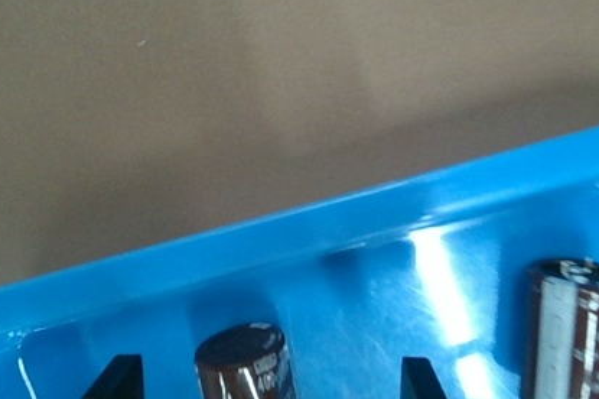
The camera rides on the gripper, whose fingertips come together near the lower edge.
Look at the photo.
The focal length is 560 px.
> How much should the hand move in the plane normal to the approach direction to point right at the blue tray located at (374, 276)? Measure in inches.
right by 1.3 inches; up by 1.1 inches
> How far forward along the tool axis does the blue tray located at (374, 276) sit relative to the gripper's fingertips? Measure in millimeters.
29 millimeters
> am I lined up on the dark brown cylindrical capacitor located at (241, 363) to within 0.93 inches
yes
